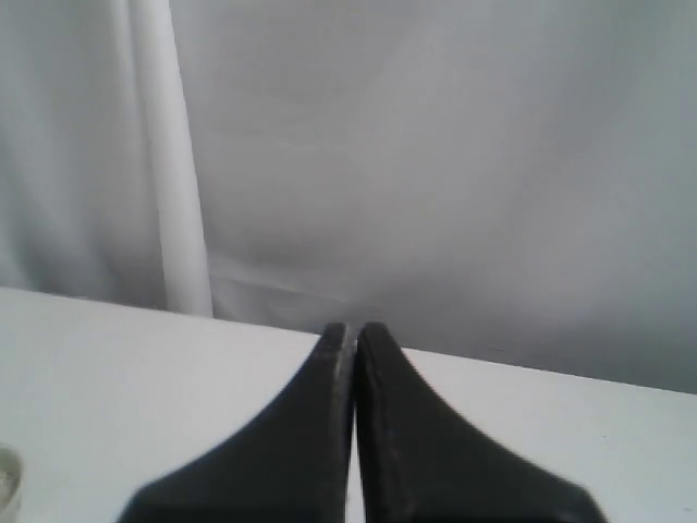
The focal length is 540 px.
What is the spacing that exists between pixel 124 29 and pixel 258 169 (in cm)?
22.9

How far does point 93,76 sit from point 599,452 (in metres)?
0.71

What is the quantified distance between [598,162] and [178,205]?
1.757ft

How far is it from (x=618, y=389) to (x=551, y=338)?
15.6 cm

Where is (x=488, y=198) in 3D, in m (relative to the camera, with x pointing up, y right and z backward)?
(0.050, 0.174, -0.663)

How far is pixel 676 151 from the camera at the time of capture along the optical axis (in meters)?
0.58

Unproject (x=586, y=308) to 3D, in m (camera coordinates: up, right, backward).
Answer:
(-0.088, 0.304, -0.687)

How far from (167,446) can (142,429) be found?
3.9 cm

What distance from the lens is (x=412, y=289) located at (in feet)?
2.50

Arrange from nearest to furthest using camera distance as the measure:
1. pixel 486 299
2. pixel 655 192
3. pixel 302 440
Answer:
pixel 302 440, pixel 655 192, pixel 486 299

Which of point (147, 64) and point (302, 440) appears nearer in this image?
point (302, 440)

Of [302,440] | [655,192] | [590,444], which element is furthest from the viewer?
[655,192]

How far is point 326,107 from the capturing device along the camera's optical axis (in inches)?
26.07

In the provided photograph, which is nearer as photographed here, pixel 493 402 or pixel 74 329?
pixel 493 402

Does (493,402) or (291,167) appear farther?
(291,167)

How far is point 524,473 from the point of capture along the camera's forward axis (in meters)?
0.06

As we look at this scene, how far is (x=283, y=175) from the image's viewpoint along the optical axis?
0.73m

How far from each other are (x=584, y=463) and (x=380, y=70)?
452mm

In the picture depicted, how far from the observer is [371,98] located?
642mm

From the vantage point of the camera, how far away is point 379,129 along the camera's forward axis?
2.162 feet

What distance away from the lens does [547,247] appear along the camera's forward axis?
2.190ft

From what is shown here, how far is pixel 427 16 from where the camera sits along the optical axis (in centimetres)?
58.1

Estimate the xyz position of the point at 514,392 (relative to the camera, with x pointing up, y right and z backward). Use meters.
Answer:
(-0.160, 0.174, -0.562)
